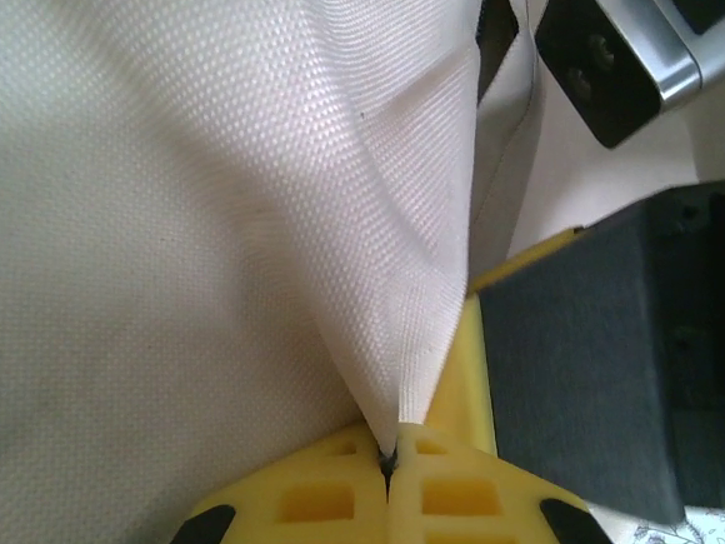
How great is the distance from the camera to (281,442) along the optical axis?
3.30 inches

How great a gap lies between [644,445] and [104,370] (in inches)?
3.58

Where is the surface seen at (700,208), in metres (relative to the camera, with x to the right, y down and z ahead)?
(0.062, -0.012, 0.086)

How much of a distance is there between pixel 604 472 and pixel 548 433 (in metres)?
0.012

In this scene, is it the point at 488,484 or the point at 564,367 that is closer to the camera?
the point at 488,484

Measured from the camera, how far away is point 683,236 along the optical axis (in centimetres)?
8.8

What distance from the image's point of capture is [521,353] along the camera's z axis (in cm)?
9.2

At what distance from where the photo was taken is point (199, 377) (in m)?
0.076

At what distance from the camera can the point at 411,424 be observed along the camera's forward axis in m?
0.088

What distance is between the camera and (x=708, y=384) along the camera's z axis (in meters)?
0.088

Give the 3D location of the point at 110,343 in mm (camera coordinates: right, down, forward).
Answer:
(-36, 10, 70)

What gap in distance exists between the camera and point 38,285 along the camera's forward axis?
0.216 feet

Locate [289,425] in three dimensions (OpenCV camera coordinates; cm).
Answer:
(-1.3, 2.7, 8.4)

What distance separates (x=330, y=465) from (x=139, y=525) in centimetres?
2.8

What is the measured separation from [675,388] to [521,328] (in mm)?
30

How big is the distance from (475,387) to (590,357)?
0.073 feet

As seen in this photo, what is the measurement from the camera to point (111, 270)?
70mm

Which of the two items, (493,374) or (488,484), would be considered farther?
(493,374)

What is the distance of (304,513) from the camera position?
0.235ft

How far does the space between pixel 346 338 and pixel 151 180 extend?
0.121ft

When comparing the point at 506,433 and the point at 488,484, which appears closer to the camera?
the point at 488,484
